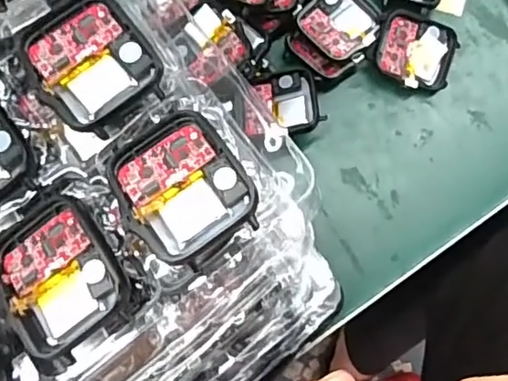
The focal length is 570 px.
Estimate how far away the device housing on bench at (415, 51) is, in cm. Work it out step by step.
Endpoints: (377, 40), (451, 64)
Actual span ≈ 4.3 cm
Apparent span = √((451 − 377)² + (64 − 40)²) = 78 px
Depth = focal length × actual span / apparent span = 570 × 4.3 / 78 = 31.4 cm
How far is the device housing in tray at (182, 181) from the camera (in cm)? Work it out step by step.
Endpoints: (136, 140), (221, 247)
Actual span ≈ 4.4 cm
Apparent span = √((221 − 136)² + (247 − 140)²) = 137 px
Depth = focal length × actual span / apparent span = 570 × 4.4 / 137 = 18.3 cm
